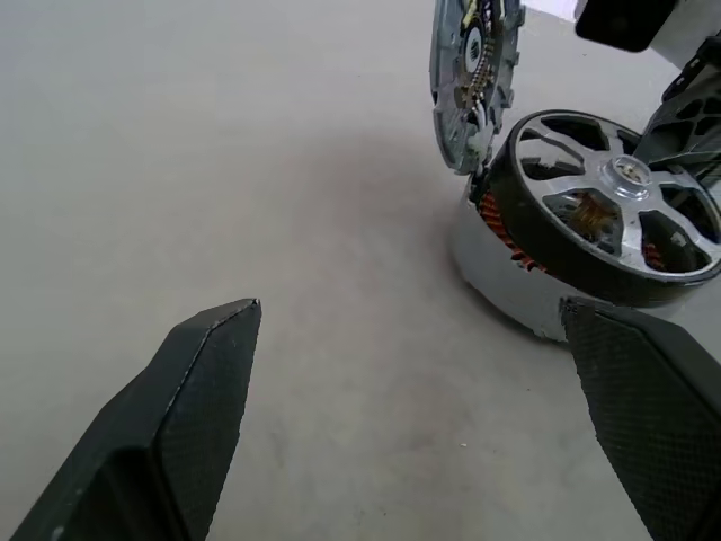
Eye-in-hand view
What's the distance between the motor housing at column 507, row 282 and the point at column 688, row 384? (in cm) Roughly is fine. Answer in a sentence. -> Measured in 3D, the distance from the motor housing at column 507, row 282 to the point at column 688, row 384 is 9 centimetres.
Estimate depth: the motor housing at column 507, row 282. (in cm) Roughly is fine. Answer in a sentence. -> Looking through the camera, the motor housing at column 507, row 282 is about 15 centimetres away.
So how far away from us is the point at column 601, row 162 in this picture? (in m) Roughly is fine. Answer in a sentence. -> From where the picture was taken, the point at column 601, row 162 is about 0.15 metres away.
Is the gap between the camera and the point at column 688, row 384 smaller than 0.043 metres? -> No
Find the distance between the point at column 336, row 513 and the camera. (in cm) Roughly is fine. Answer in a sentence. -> Measured from the camera, the point at column 336, row 513 is 10 centimetres away.
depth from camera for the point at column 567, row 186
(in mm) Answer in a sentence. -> The point at column 567, row 186 sits 141 millimetres from the camera.
